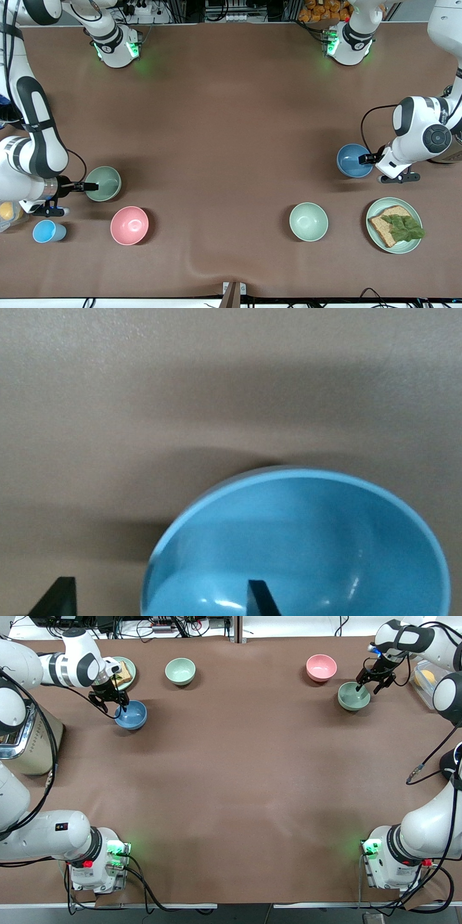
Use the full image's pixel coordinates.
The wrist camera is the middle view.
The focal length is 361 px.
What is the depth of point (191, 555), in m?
0.204
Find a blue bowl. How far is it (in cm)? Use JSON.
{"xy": [311, 557], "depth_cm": 20.7}
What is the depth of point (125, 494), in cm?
20.6
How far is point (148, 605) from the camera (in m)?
0.168
